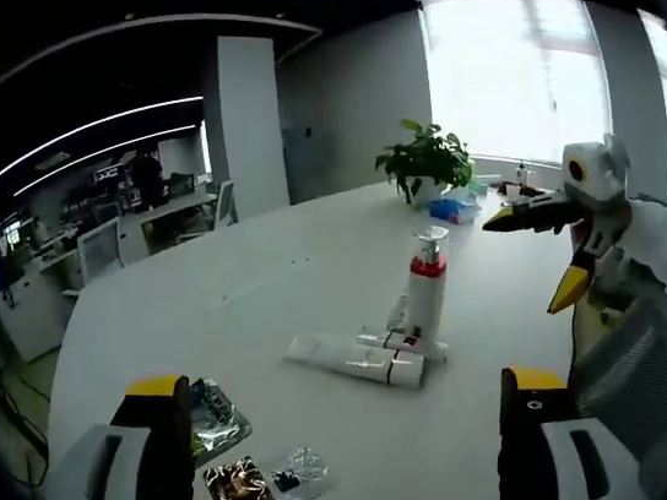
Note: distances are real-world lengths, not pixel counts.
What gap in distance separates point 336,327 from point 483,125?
245.6 centimetres

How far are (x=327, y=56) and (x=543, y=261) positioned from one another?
3.537 m

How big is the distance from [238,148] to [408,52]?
2171mm

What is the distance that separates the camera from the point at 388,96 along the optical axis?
8.072 feet

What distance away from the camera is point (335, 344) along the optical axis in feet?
1.115

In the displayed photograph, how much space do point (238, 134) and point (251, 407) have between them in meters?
2.966

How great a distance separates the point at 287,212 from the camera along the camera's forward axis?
113.6cm

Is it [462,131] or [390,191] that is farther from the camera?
[462,131]

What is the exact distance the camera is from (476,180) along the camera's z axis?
3.714 ft

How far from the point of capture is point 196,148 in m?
4.792

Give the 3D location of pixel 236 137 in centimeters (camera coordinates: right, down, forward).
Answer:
(-111.7, -127.4, 261.7)

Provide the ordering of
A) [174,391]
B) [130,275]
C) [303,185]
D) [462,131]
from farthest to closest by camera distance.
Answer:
[303,185]
[462,131]
[130,275]
[174,391]

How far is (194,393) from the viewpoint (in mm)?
277

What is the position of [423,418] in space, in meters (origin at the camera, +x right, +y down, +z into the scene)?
(0.097, 0.184, 0.228)

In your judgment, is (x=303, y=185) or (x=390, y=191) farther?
(x=303, y=185)

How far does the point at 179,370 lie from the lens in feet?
1.054

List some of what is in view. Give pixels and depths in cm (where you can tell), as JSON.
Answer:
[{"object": "white pump bottle", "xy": [426, 287], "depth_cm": 28.7}, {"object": "long white tube", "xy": [353, 358], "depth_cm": 30.4}, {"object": "potted plant", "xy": [427, 158], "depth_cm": 90.1}, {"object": "mesh chair", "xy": [635, 367]}, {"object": "white table", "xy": [255, 293], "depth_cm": 52.2}]

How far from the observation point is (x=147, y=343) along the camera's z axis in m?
0.380
